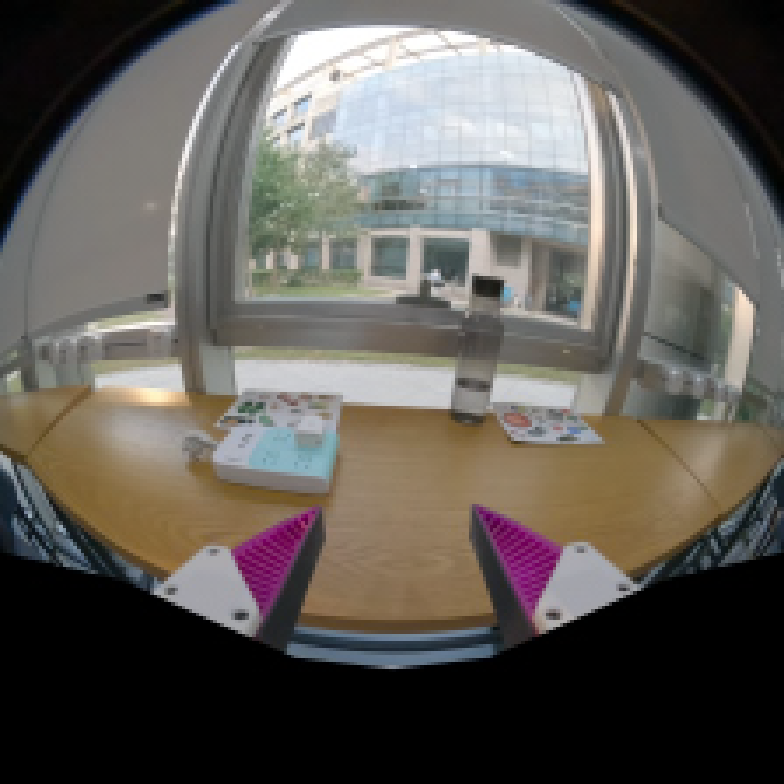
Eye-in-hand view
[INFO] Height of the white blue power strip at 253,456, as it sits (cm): 3.1
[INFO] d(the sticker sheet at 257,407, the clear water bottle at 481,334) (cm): 41.0
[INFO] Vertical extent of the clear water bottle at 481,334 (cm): 23.9
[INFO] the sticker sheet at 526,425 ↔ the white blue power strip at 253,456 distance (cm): 45.6
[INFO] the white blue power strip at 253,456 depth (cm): 34.7
